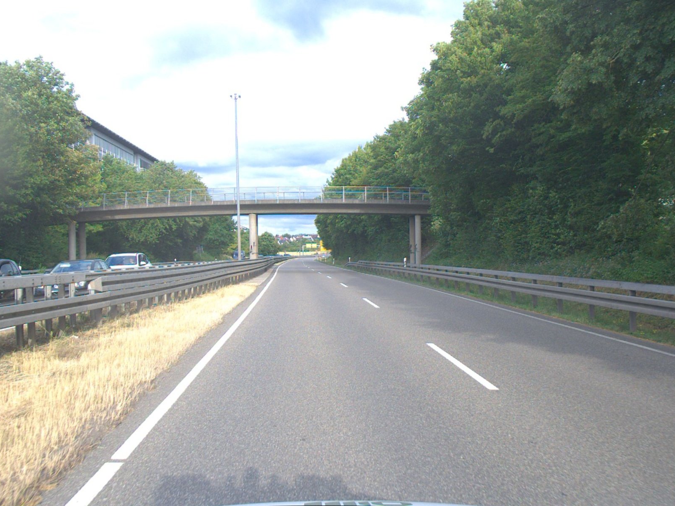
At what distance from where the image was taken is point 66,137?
51.1 m

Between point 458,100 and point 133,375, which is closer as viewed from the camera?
point 133,375

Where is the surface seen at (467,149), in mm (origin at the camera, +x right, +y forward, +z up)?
(6600, 34852, 5012)

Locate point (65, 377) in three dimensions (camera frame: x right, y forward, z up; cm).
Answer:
(-311, 775, -136)

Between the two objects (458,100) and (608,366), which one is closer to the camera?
(608,366)

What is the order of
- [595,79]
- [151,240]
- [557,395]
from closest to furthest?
1. [557,395]
2. [595,79]
3. [151,240]

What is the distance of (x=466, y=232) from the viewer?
45.1m

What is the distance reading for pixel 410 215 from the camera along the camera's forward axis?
60.4 metres

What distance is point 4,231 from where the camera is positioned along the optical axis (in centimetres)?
4464

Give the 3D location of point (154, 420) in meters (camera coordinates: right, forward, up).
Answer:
(-1.69, 6.26, -1.47)

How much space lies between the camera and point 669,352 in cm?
1068

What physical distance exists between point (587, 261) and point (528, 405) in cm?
2119

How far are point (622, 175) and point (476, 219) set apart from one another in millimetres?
20782

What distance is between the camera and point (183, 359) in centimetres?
963

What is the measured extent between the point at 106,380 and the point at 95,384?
145mm

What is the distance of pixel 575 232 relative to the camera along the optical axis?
28.0 meters

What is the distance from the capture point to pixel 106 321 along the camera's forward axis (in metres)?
15.9

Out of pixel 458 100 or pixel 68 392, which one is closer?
pixel 68 392

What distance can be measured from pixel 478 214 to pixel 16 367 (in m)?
40.3

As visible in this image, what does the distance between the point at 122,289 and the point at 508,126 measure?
68.5ft

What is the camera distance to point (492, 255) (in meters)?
39.1

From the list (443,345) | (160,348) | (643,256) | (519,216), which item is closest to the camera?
(160,348)

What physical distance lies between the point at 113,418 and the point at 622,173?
21013mm
